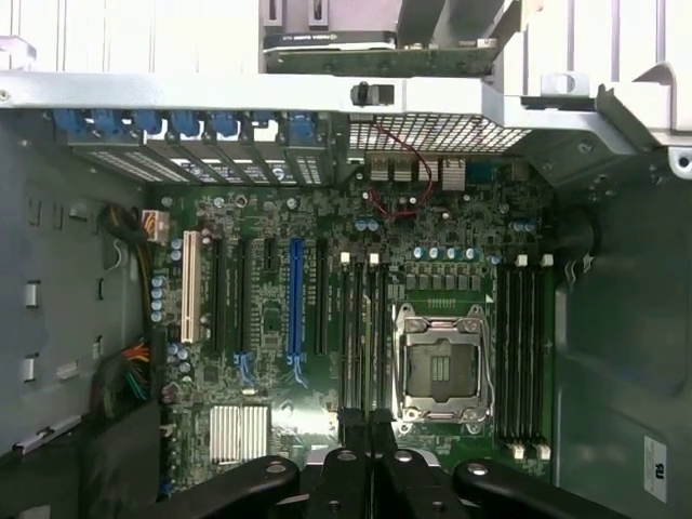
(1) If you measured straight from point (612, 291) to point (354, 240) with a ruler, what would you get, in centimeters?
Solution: 18.2cm
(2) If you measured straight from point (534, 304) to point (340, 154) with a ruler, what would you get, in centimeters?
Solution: 19.3cm
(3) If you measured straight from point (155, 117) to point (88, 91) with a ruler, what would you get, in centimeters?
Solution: 3.4cm
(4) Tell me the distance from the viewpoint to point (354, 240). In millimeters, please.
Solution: 341mm
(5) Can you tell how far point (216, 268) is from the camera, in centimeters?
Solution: 33.3cm
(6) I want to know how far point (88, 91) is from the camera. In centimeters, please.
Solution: 19.1cm
